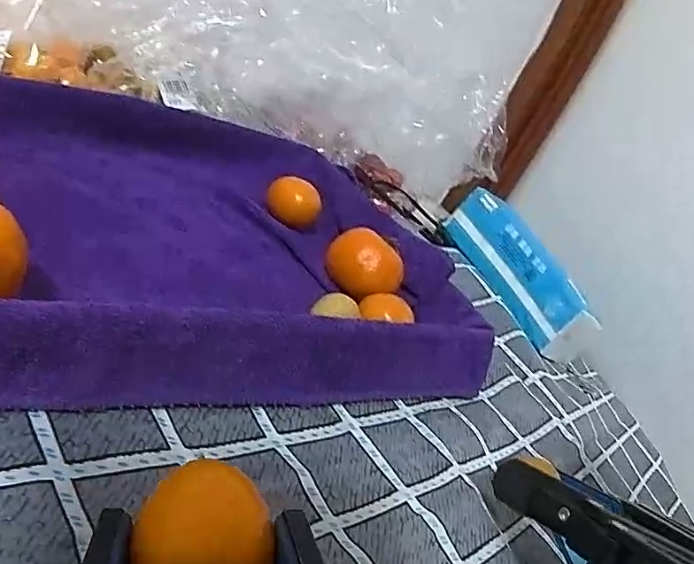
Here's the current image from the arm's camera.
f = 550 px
<question>depth of the surface at (12, 475)</question>
<answer>About 11.8 centimeters.</answer>
<question>depth of the surface at (435, 237)</question>
<answer>About 54.4 centimeters.</answer>
<question>depth of the surface at (269, 193)</question>
<answer>About 34.5 centimeters.</answer>
<question>depth of the surface at (446, 127)</question>
<answer>About 59.3 centimeters.</answer>
<question>depth of the surface at (346, 313)</question>
<answer>About 25.2 centimeters.</answer>
<question>depth of the surface at (80, 493)</question>
<answer>About 12.7 centimeters.</answer>
